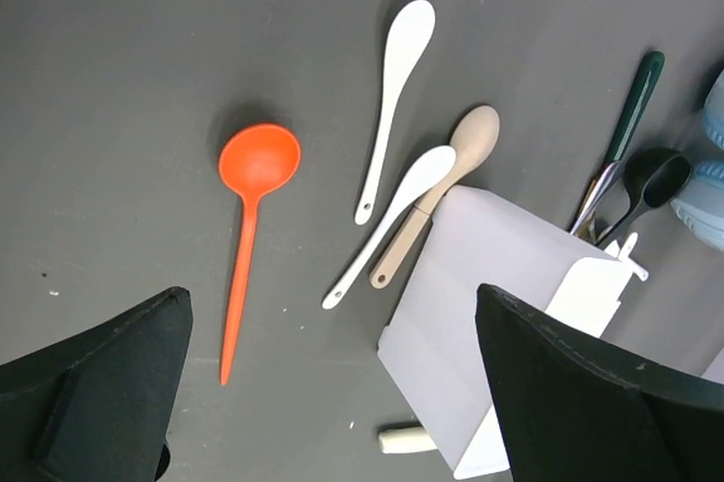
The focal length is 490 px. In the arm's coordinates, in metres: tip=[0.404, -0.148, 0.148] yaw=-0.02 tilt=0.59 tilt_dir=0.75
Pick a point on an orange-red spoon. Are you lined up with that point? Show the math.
Orange-red spoon: pixel (259, 161)
Spot straight below the gripper: (230, 177)
Error right in the picture ≈ 0.014 m
Error up in the picture ≈ 0.007 m
Picture right, in the arm's axes = (cos(yaw), sin(yaw)) = (cos(-0.02), sin(-0.02)) = (1.000, -0.020)
Picture up, in the arm's axes = (-sin(yaw), cos(yaw)) = (0.020, 1.000)
Move = error right * picture right + error up * picture up = 0.014 * (1.000, -0.020) + 0.007 * (0.020, 1.000) = (0.014, 0.007) m
Target = tip + move = (0.404, -0.148) + (0.014, 0.007) = (0.418, -0.141) m
Distance to move = sqrt(0.014^2 + 0.007^2) = 0.016 m
Lined up (within 0.02 m)? 0.016 < 0.02, so yes
